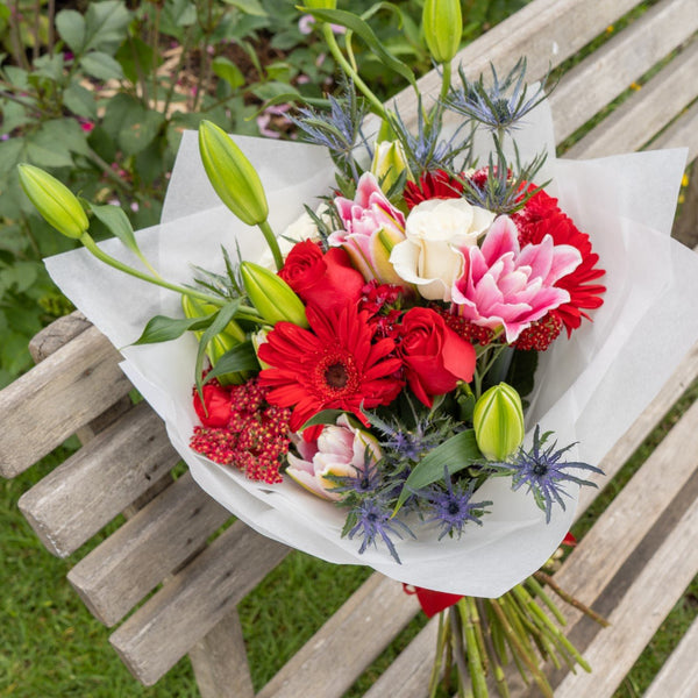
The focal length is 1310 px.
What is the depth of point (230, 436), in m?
0.89
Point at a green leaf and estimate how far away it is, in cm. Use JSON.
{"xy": [365, 36], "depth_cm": 91.6}
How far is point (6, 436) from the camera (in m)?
0.96
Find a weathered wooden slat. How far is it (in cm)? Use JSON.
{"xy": [193, 600], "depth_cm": 113.0}
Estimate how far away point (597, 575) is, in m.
1.36
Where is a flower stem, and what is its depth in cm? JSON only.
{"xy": [144, 276], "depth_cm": 86.7}
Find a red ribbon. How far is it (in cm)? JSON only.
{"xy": [432, 599], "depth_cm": 111.7}
